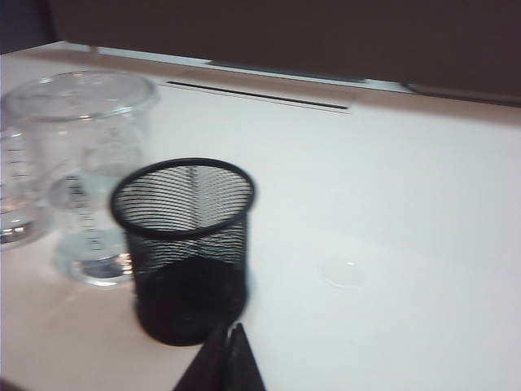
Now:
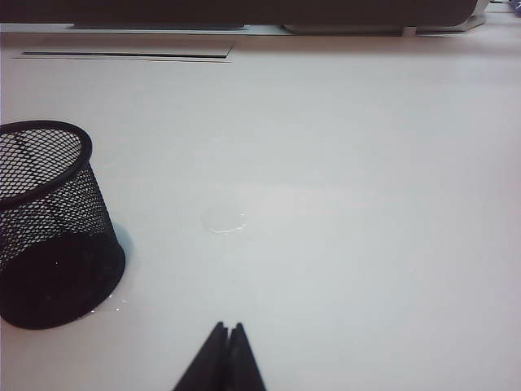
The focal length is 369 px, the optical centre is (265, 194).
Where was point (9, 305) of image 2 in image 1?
[153, 315]
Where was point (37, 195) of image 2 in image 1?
[213, 229]
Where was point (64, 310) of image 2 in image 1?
[197, 331]
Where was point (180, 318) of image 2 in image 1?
[297, 366]
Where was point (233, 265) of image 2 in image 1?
[350, 324]
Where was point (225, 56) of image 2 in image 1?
[346, 108]
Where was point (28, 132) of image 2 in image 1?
[201, 167]
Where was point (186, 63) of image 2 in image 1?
[310, 110]
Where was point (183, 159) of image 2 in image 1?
[304, 204]
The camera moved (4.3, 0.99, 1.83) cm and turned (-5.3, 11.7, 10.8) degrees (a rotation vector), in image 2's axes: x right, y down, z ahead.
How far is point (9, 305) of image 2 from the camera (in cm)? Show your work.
Same point in image 1: (153, 315)
Lens distortion: small
Without the rotation = (153, 315) rotated by (5.3, -11.7, -10.8) degrees = (93, 313)
Parallax in x = 93 - 9 = 84 px
Pixels from centre = 93 - 265 = -172 px
Depth = (focal length × move right - pixels from centre × move ahead) / parallax = (369 × 4.3 - (-172) × 1.83) / 84 = (1586.7 - (-314.76)) / 84 = 1901.46 / 84 = 22.6 cm
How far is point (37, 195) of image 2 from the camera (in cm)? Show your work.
Same point in image 1: (213, 229)
Lens distortion: small
Without the rotation = (213, 229) rotated by (5.3, -11.7, -10.8) degrees = (138, 213)
Parallax in x = 138 - 37 = 101 px
Pixels from centre = 138 - 265 = -127 px
Depth = (focal length × move right - pixels from centre × move ahead) / parallax = (369 × 4.3 - (-127) × 1.83) / 101 = (1586.7 - (-232.41)) / 101 = 1819.11 / 101 = 18.0 cm
